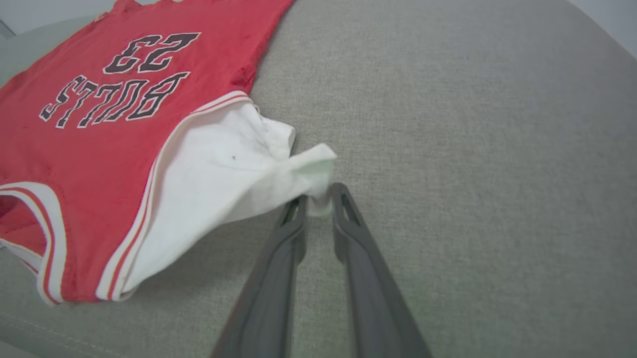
depth of pixel (481, 122)
Tell me briefly.
Close to 0.176 m.
depth of pixel (422, 120)
Tell me briefly.
Depth: 0.182 m.
What's the z-distance of pixel (384, 50) from the camera? Tell me briefly.
0.233 m.
distance from pixel (192, 318) to pixel (481, 122)? Tell me briefly.
~0.230 m
What's the distance from my viewpoint to pixel (97, 96)? Tell me briefly.
About 0.240 m.
Is pixel (192, 318) nearer to the point the photo was taken from than pixel (497, 27)? Reply YES or NO.
YES
